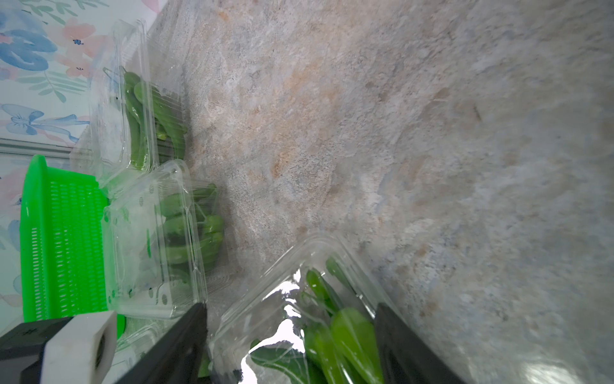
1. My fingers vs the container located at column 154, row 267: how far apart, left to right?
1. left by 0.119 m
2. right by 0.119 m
1. left by 0.119 m
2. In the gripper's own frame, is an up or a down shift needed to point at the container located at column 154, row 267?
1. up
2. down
2. down
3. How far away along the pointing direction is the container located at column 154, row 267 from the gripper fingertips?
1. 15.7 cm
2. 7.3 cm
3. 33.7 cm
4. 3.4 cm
2. 7.3 cm
